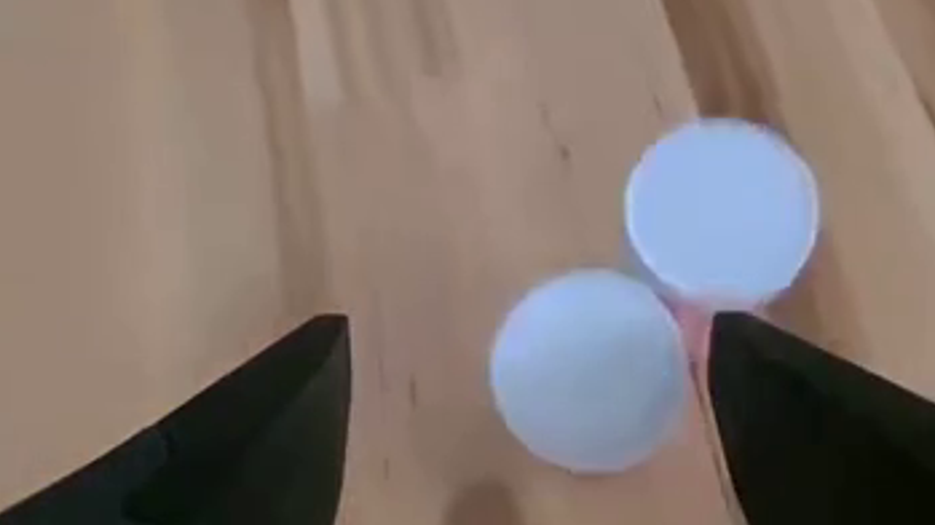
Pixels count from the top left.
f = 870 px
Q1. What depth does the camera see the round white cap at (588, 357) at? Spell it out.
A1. Twelve centimetres

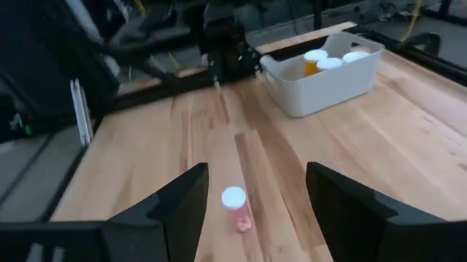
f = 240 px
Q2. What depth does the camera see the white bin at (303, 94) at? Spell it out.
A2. Forty centimetres

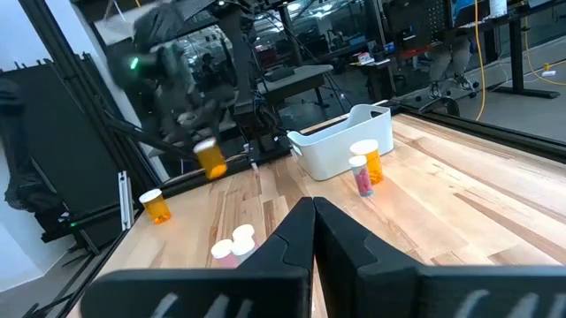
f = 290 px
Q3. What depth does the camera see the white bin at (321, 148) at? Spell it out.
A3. Fifty-two centimetres

